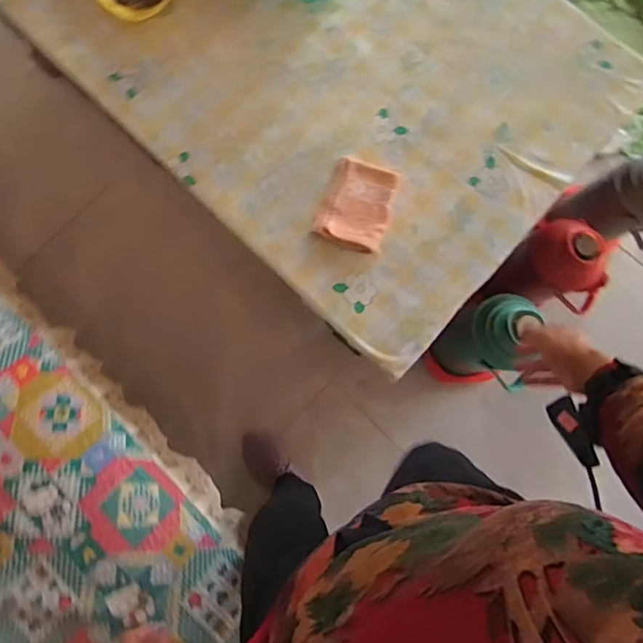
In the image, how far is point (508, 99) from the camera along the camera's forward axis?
0.987 meters

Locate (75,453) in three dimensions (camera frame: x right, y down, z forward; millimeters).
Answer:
(-438, 230, 919)

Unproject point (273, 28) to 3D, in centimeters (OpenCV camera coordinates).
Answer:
(-9.8, -59.5, 98.6)

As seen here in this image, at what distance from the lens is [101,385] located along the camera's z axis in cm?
105.1

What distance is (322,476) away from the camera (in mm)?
1368

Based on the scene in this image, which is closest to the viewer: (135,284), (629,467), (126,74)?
(629,467)

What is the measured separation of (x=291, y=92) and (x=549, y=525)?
2.922 feet

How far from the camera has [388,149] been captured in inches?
37.79

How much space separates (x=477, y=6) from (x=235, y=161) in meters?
0.591

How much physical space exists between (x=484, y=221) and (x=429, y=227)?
0.105 m

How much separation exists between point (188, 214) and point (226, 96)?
0.444 metres

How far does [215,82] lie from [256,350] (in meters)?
0.702

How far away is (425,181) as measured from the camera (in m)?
0.957

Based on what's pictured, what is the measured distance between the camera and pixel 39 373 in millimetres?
946

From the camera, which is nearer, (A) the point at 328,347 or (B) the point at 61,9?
(B) the point at 61,9

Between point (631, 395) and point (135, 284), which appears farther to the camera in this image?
point (135, 284)

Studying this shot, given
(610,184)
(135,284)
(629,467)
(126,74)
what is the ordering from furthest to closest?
(135,284), (610,184), (126,74), (629,467)

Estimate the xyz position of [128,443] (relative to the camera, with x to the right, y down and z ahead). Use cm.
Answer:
(-36.7, 22.6, 98.7)

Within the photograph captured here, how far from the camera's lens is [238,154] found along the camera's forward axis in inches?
37.08

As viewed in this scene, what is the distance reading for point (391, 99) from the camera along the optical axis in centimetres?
97.6

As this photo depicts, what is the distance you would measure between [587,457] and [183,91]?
87.9cm

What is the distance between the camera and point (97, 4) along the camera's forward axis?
938 millimetres

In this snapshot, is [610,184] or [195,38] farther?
[610,184]
